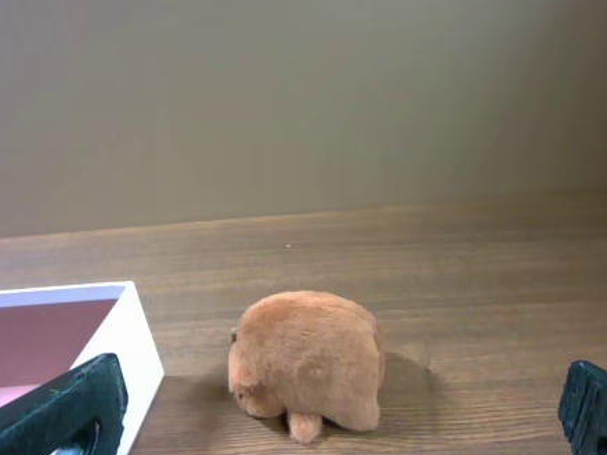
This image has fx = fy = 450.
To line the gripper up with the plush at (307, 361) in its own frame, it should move 0.028 m left and 0.127 m down.
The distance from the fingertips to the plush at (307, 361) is 0.193 m.
